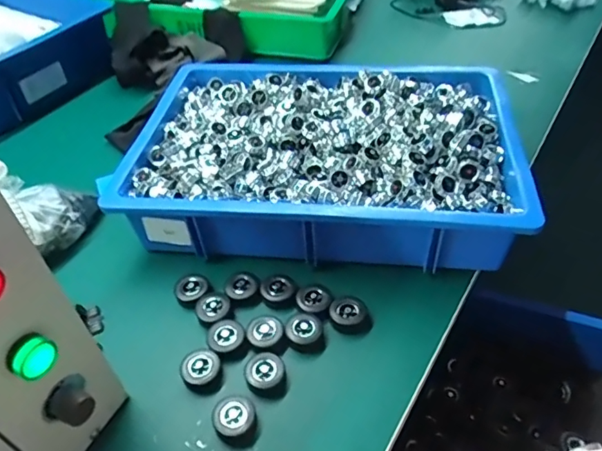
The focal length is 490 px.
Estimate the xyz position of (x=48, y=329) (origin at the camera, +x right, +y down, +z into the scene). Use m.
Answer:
(-0.174, 0.072, 0.341)

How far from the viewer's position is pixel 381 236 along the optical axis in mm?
497

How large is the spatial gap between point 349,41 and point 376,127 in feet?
1.785

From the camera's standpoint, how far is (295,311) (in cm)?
50.8

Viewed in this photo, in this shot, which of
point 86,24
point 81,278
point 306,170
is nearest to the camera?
point 306,170

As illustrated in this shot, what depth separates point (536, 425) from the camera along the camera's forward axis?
25.74 inches

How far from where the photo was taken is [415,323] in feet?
1.722

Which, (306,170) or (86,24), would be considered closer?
(306,170)

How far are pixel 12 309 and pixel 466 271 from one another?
1.379 ft

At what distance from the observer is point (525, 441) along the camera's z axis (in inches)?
25.04

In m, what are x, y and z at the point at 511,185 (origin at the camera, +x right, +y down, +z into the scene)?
(0.221, -0.042, 0.518)

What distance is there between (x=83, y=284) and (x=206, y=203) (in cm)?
26.1

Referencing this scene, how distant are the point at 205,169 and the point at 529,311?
0.492m

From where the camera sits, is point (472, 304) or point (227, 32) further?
point (227, 32)

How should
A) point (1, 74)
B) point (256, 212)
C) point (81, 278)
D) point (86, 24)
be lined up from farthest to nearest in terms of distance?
point (86, 24) > point (1, 74) > point (81, 278) > point (256, 212)

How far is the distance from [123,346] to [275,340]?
31.1cm

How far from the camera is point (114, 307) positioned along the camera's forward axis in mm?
678

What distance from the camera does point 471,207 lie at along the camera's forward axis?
0.497 m

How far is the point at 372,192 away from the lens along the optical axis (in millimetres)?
533

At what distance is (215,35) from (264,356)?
64.2cm

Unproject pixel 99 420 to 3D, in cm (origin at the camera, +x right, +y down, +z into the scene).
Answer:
(-17.5, 16.9, 42.9)

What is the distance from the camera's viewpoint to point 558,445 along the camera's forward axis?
63.4cm

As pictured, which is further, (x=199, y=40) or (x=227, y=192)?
(x=199, y=40)
